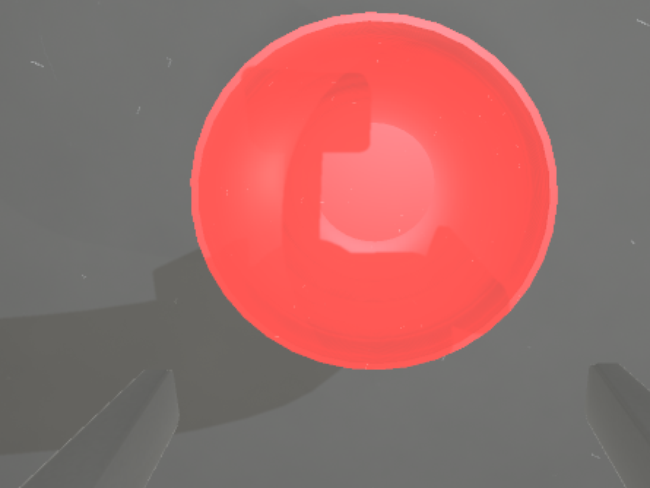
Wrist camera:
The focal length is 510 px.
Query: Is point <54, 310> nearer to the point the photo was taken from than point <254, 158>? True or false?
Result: false
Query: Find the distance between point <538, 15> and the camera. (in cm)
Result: 22.4 cm
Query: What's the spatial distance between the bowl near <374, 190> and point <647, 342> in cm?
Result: 17.2 cm
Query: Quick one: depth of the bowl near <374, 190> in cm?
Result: 25.4 cm
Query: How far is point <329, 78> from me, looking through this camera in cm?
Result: 22.6 cm
